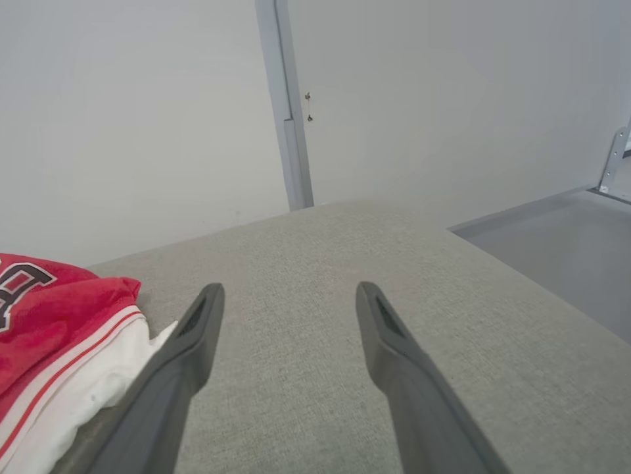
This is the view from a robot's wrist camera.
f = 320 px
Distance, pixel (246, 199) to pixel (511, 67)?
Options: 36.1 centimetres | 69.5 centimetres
69.5 centimetres
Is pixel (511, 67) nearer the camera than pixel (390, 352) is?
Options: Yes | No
No
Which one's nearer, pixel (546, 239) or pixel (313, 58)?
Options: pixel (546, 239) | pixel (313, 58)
pixel (313, 58)
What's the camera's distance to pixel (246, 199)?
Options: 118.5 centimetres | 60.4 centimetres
60.4 centimetres
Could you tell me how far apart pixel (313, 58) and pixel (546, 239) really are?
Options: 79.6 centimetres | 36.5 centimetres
79.6 centimetres
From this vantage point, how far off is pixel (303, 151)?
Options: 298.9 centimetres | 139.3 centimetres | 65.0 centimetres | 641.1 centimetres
65.0 centimetres
